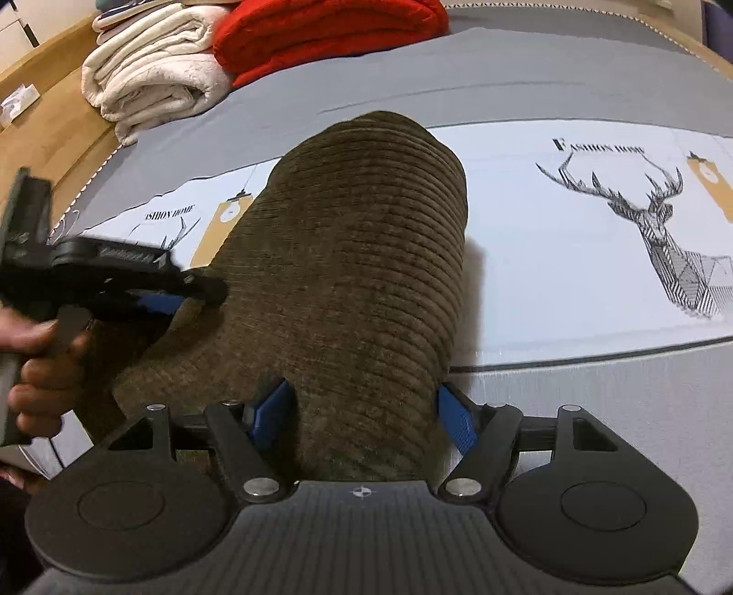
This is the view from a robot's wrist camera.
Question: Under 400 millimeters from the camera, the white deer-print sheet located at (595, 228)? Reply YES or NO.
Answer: YES

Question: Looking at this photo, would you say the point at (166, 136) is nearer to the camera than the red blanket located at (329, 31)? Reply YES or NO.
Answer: NO

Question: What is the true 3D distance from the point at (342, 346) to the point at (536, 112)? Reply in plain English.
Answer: Roughly 427 millimeters in a straight line.

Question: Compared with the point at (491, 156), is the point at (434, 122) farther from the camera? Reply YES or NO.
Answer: YES

